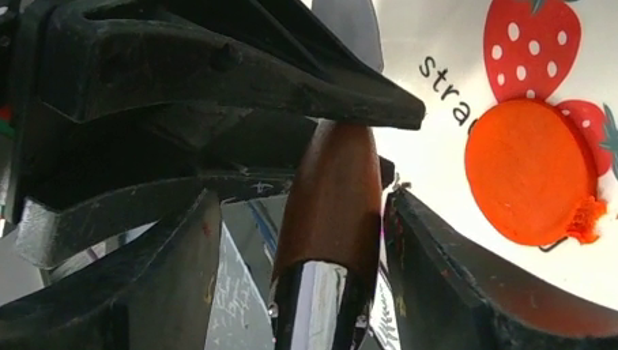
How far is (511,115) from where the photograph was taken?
0.251 m

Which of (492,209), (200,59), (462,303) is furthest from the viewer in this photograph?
(492,209)

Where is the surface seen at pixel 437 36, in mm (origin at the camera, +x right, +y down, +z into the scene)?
(62, -67, 280)

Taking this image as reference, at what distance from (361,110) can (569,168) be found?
10.4 cm

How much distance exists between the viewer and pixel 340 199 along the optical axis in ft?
0.463

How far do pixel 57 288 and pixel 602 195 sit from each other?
20.6cm

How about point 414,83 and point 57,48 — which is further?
point 414,83

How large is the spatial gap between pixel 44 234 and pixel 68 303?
0.246ft

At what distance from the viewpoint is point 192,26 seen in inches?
5.95

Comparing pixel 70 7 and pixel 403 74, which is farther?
pixel 403 74

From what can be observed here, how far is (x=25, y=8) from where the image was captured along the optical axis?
0.396ft

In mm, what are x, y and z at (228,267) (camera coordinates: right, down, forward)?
(-77, 87, 572)

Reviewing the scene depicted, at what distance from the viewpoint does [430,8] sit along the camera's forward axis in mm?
280

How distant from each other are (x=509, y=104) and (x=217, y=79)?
14.8 centimetres

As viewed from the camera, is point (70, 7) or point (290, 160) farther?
point (290, 160)

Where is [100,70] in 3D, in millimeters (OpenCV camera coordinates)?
(-45, -22, 124)

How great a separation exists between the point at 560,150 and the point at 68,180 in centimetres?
18.3

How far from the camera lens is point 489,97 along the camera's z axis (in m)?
0.263

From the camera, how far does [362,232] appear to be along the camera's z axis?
135 mm

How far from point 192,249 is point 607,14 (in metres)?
0.178

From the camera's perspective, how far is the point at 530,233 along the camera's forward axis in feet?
0.846

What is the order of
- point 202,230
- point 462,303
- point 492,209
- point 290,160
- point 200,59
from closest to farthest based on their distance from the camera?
1. point 462,303
2. point 202,230
3. point 200,59
4. point 290,160
5. point 492,209

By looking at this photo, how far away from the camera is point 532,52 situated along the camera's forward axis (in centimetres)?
23.9
